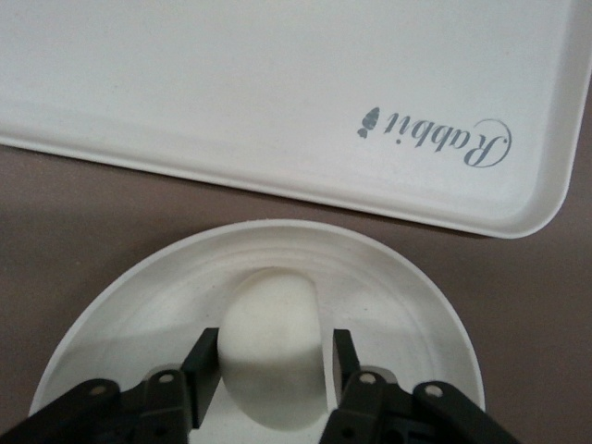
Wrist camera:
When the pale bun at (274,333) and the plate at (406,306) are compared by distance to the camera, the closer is the pale bun.
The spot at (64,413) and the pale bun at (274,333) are 0.070m apart.
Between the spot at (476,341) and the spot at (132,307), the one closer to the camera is the spot at (132,307).
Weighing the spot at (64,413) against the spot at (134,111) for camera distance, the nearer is the spot at (64,413).
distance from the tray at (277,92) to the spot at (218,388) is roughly 0.143m
